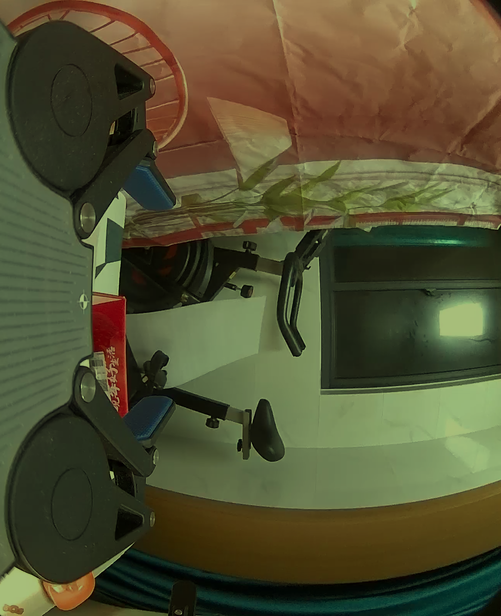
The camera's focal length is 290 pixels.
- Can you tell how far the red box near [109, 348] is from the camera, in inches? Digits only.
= 19.8
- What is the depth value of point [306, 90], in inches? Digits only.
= 13.5
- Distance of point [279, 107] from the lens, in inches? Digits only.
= 15.3
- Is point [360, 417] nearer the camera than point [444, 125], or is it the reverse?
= point [444, 125]
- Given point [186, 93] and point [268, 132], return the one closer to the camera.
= point [186, 93]
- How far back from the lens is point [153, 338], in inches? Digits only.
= 40.5
